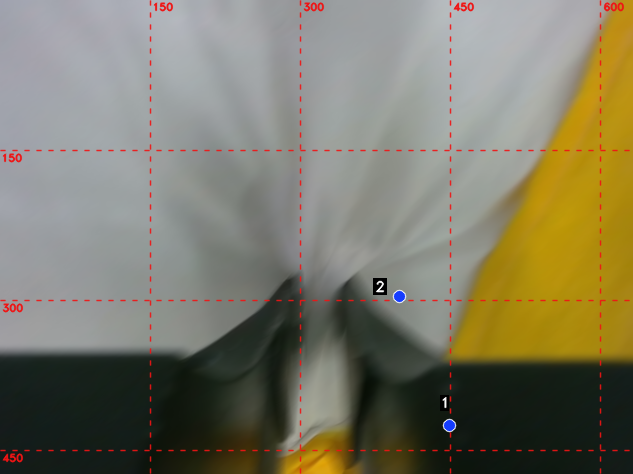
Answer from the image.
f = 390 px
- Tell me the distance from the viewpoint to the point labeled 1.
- 0.041 meters
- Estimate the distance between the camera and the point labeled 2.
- 0.157 meters
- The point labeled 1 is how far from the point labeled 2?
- 0.118 meters
